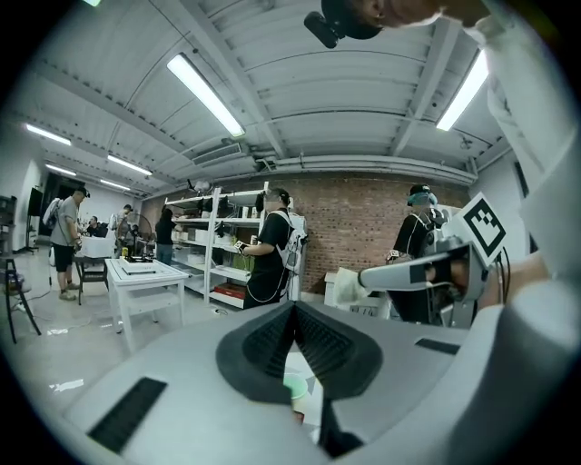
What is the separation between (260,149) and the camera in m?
2.355

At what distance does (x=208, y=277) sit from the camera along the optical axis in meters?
2.025

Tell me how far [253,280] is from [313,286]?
57.56 inches

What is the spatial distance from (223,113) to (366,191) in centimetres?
236.3

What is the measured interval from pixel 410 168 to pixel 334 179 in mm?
1326

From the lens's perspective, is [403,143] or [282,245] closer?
[282,245]

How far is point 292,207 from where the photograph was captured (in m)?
2.148

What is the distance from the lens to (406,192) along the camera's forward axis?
6.354 ft

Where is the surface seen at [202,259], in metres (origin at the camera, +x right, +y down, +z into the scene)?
(-1.637, 0.468, 2.282)

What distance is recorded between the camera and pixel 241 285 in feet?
7.859

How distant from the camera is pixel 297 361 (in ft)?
1.454

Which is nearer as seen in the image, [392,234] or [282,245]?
[282,245]

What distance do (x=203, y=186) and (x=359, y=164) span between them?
2.866m

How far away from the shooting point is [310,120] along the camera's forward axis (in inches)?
64.85

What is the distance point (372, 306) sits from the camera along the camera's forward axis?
1784mm

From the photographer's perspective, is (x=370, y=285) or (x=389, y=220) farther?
(x=389, y=220)

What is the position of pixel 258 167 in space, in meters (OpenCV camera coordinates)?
(-0.640, -1.315, 2.505)

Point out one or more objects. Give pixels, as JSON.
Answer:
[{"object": "cup", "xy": [296, 389]}]
